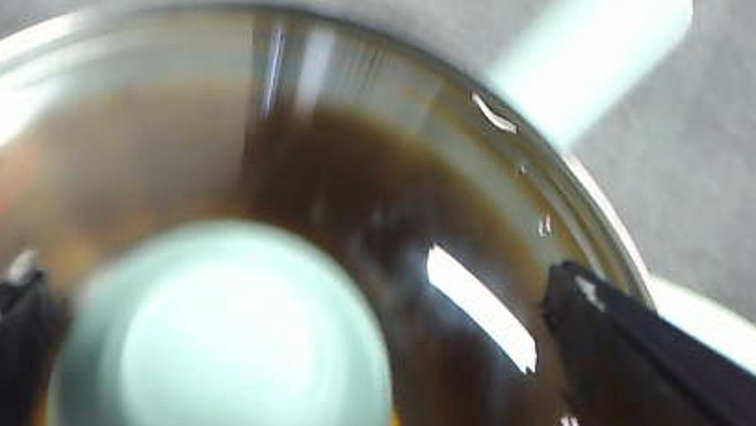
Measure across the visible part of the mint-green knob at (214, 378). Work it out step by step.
Physical size ~ 4.8 cm
Endpoints: (51, 378), (391, 378)
Size in the image = 391 - 51 = 340 px
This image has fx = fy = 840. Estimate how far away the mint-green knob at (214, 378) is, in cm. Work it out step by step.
Distance from the camera = focal length * physical size / size in the image = 840 * 4.8 / 340 = 11.9 cm
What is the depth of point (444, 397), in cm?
16.3
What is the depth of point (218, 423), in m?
0.107
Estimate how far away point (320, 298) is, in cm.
11.9
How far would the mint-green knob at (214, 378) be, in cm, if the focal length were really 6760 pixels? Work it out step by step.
Distance from the camera = focal length * physical size / size in the image = 6760 * 4.8 / 340 = 95.4 cm
